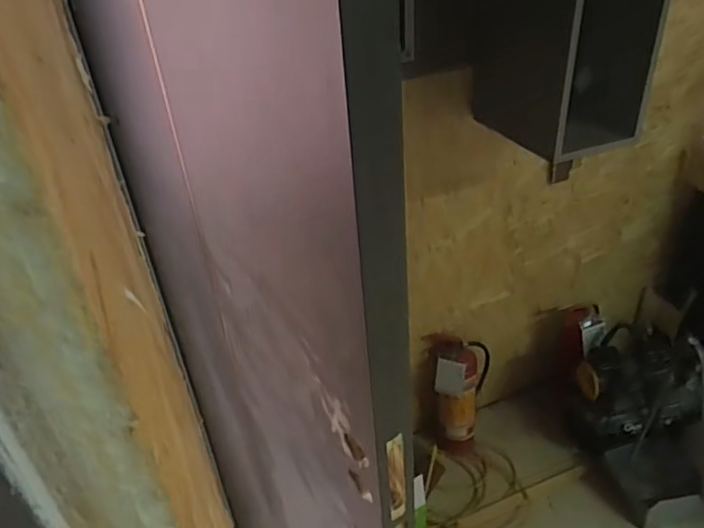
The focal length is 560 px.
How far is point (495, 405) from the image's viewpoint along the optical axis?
1.943m

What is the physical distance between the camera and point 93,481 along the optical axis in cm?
13.5

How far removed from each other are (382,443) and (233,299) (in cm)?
33.0

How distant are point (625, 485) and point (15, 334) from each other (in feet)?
6.093

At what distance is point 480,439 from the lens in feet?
6.144

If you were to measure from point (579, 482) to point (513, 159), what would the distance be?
100.1 cm

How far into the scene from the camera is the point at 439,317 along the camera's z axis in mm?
1740

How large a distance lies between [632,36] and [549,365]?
1069 mm

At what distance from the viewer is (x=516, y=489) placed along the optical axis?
5.631 ft

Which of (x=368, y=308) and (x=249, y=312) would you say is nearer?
(x=368, y=308)

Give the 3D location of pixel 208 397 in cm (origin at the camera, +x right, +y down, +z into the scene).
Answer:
(-31.6, 29.3, 123.9)

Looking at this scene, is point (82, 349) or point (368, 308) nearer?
point (82, 349)

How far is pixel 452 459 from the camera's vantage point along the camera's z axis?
6.006ft

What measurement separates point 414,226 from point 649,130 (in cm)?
76.6

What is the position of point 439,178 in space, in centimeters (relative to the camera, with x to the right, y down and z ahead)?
(23.3, -22.7, 150.4)

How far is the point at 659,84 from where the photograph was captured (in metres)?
1.633

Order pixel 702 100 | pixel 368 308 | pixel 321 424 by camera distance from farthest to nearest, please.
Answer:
pixel 702 100 > pixel 321 424 > pixel 368 308

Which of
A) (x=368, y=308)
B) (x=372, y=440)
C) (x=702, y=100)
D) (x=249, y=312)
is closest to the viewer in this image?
(x=368, y=308)

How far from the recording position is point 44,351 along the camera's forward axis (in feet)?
0.378

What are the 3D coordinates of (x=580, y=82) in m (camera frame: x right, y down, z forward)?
(0.533, -0.424, 1.315)

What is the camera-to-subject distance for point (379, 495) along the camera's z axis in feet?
1.857

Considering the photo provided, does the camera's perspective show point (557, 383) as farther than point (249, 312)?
Yes

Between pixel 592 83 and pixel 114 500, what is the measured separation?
1.379 metres
